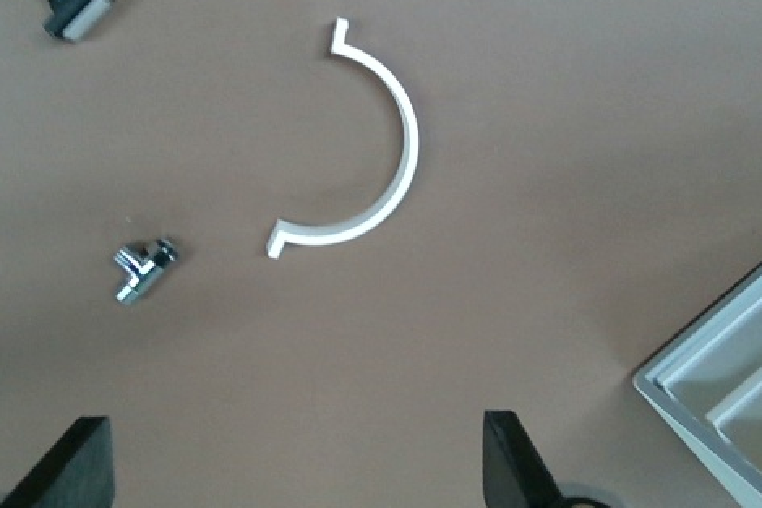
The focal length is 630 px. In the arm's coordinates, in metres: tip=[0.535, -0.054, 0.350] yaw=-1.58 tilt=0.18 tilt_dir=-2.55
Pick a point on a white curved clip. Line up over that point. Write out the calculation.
White curved clip: at (287, 232)
Where the gripper would land: (282, 166)
Gap right in the picture ~ 0.002 m
Gap up in the picture ~ -0.051 m
Picture right, in the arm's axes = (cos(yaw), sin(yaw)) = (cos(-1.58), sin(-1.58)) = (-0.009, -1.000)
Picture up, in the arm's axes = (-sin(yaw), cos(yaw)) = (1.000, -0.009)
Move = gap right * picture right + gap up * picture up = 0.002 * (-0.009, -1.000) + (-0.051) * (1.000, -0.009) = (-0.051, -0.002) m
New position = tip + move = (0.535, -0.054) + (-0.051, -0.002) = (0.484, -0.056) m
Distance to move = sqrt((-0.051)**2 + (-0.002)**2) = 0.051 m
Already lined up (within 0.02 m)? 0.051 >= 0.02, so no
